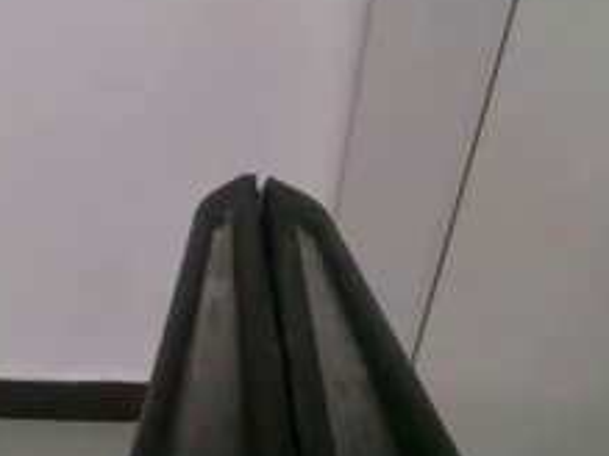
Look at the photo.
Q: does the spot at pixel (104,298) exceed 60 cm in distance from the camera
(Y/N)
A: Y.
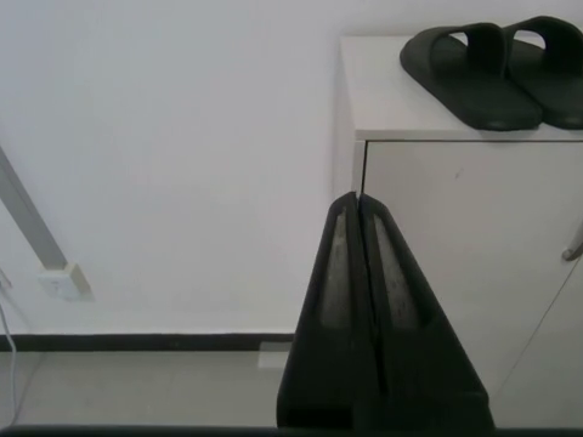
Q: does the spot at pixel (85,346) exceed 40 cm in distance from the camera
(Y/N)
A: Y.
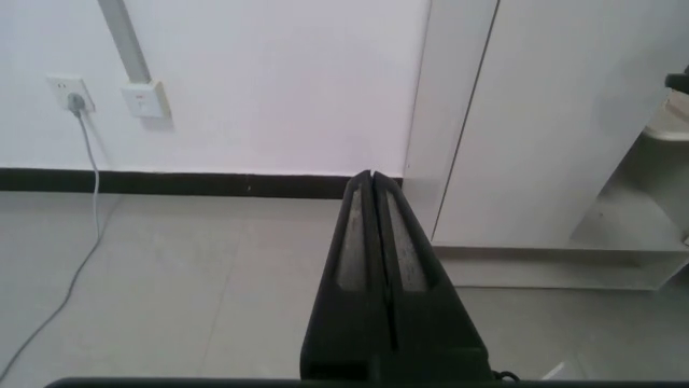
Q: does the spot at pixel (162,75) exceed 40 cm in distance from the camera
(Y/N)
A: Y.
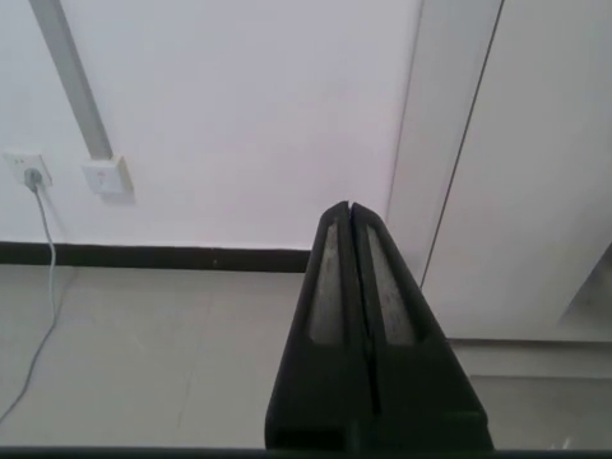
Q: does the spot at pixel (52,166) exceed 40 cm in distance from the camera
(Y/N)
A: Y.
